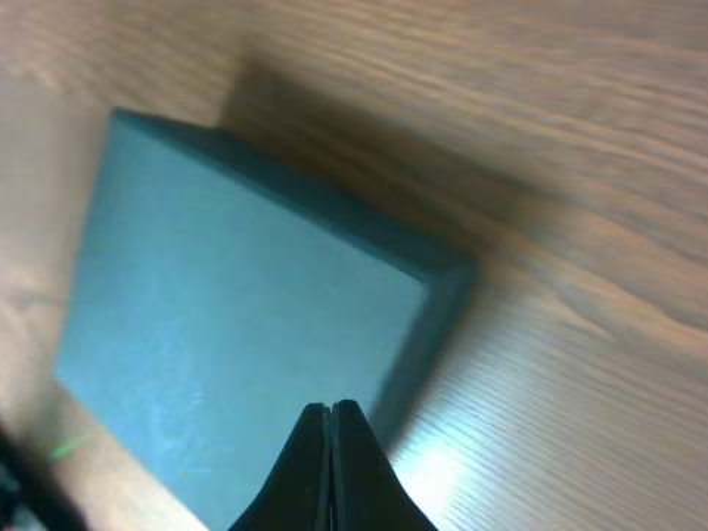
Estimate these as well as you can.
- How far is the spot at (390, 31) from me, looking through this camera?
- 26.4 cm
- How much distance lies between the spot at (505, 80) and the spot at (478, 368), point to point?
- 14.8 cm
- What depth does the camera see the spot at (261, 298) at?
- 21.6 cm
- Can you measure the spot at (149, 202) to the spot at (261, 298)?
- 8.5 cm
